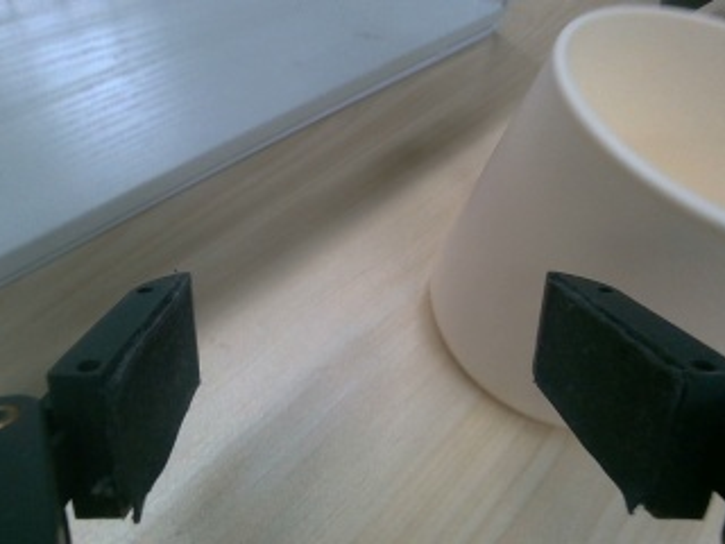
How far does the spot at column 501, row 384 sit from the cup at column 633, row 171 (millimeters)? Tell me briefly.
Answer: Around 79 mm.
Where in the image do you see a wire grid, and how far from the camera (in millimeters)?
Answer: I don't see any wire grid in this image.
